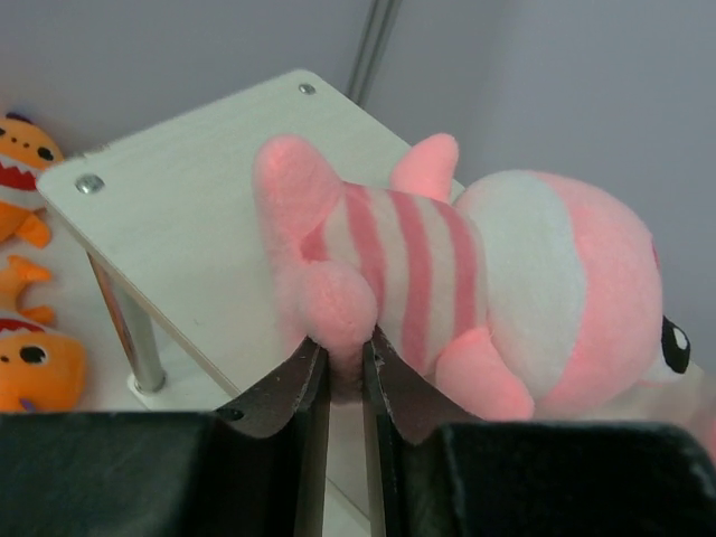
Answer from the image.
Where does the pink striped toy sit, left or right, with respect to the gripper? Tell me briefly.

Right, judging by the image.

